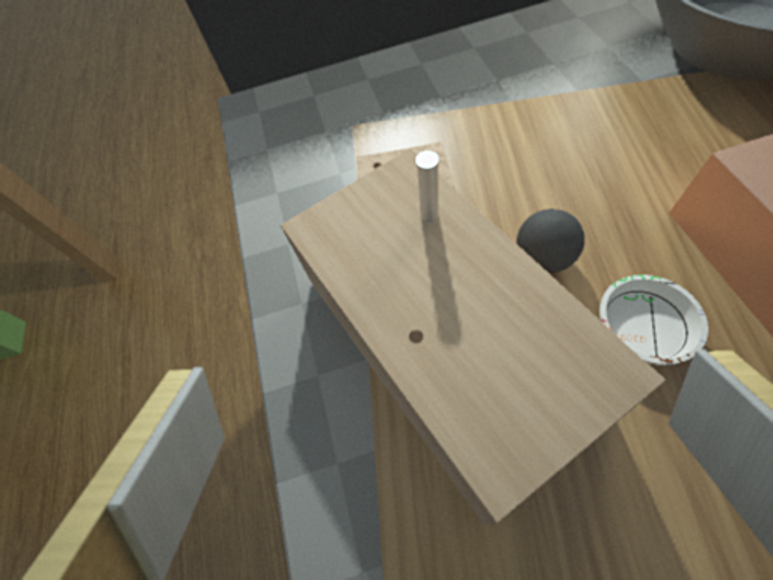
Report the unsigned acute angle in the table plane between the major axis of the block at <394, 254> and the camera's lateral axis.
55°

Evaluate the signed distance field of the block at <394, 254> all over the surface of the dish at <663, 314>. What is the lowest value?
2.6 centimeters

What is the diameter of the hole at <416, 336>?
0.8 centimeters

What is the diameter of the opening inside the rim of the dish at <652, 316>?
5.3 centimeters

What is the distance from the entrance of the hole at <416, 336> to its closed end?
0.4 centimeters

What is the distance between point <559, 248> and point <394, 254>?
10.6 centimeters

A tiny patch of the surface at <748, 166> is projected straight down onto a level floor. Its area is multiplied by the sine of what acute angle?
90°

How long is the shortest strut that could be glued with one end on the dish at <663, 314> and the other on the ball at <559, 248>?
2.5 centimeters

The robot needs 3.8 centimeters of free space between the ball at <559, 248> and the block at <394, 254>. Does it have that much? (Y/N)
N

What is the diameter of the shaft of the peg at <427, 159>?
1.1 centimeters

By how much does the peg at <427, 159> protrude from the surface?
4.3 centimeters

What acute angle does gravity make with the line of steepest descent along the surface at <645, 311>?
90°

